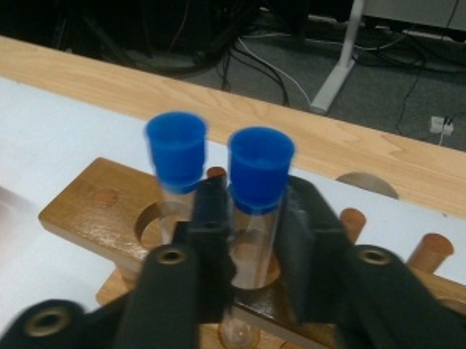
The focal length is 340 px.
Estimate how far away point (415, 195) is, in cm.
25.7
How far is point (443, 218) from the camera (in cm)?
21.9
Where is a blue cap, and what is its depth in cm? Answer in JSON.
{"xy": [262, 148], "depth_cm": 7.1}
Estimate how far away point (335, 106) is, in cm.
134.5
